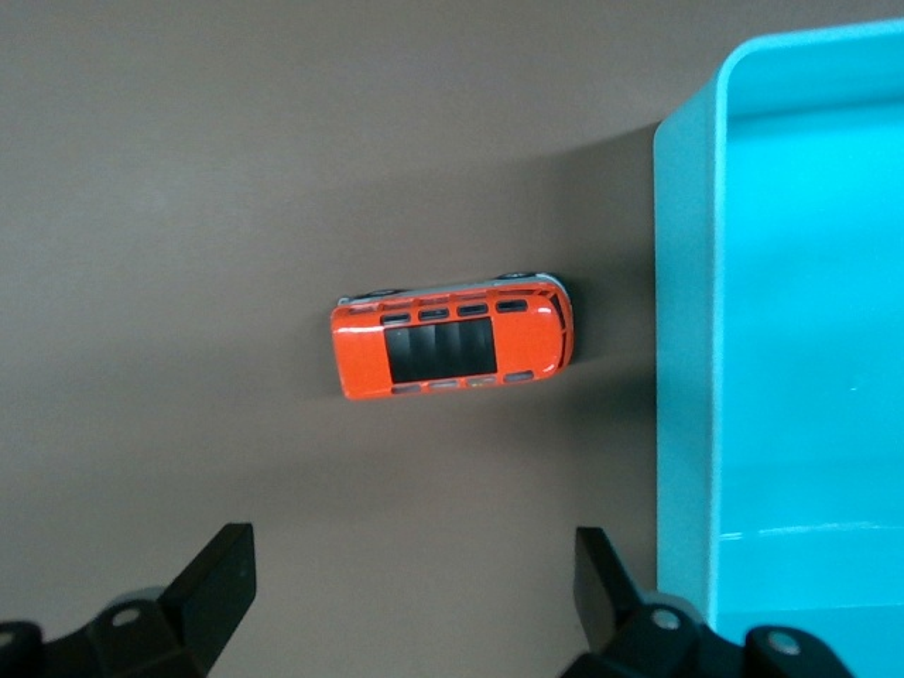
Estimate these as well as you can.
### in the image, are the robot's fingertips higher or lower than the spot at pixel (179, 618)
Higher

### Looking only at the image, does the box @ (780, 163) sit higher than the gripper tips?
Yes

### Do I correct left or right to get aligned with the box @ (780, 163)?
Right

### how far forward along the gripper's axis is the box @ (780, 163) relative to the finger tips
133mm

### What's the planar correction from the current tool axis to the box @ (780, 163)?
181mm to the right, then 138mm up

